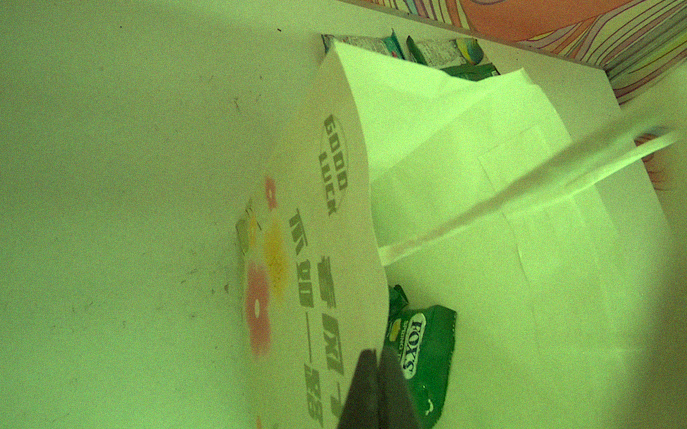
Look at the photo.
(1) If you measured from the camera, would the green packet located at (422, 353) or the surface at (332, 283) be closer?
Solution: The surface at (332, 283) is closest.
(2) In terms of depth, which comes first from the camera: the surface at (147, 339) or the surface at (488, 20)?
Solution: I'd say the surface at (147, 339).
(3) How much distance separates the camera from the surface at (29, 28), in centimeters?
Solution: Roughly 35.0 centimeters from the viewpoint.
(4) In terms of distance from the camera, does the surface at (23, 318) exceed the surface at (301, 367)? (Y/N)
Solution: Y
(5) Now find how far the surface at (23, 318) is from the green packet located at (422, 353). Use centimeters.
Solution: Just about 31.8 centimeters.
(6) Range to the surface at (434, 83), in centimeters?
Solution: 14.4 centimeters or so.
